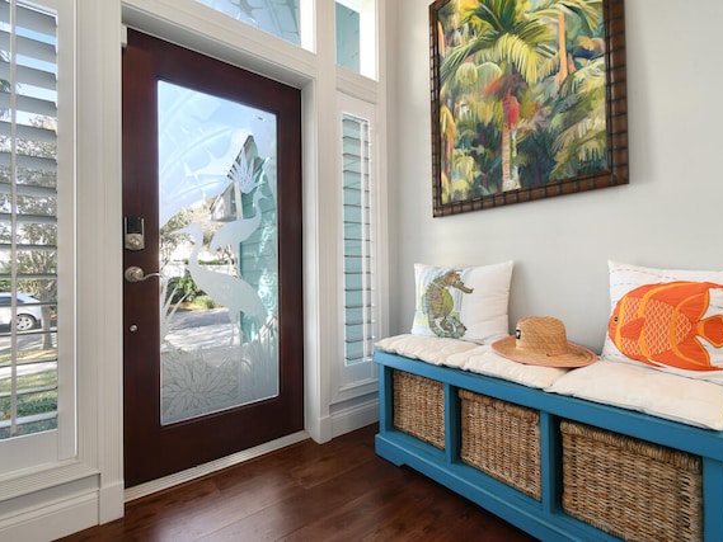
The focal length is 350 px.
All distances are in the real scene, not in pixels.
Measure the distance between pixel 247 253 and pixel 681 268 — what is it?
1896 millimetres

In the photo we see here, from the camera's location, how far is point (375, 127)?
2.29m

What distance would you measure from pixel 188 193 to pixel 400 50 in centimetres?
172

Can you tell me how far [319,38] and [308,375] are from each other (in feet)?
6.36

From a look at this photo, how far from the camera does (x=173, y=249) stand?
166 cm

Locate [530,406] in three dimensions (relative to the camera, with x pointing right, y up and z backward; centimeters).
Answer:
(58, -47, -121)

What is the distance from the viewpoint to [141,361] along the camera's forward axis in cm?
157

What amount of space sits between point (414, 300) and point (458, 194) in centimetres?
73

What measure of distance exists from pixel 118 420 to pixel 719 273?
2253mm

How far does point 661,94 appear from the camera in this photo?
1.34m

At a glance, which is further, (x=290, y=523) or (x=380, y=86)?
(x=380, y=86)

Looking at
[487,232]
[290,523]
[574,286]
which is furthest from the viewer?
[487,232]

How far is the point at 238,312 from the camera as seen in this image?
1.85 meters

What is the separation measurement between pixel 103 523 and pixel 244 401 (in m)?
0.70

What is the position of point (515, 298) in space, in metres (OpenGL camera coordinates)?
(0.80, -0.14, -1.81)

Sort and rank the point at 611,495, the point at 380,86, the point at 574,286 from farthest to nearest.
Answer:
1. the point at 380,86
2. the point at 574,286
3. the point at 611,495

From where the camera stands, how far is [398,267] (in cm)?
244

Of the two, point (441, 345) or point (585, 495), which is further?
point (441, 345)

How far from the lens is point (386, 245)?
2.34 meters

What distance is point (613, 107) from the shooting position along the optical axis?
142 centimetres

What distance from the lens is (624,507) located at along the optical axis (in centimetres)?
105

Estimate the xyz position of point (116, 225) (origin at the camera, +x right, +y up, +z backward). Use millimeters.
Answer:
(-993, 185, -1429)

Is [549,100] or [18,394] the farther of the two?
[549,100]
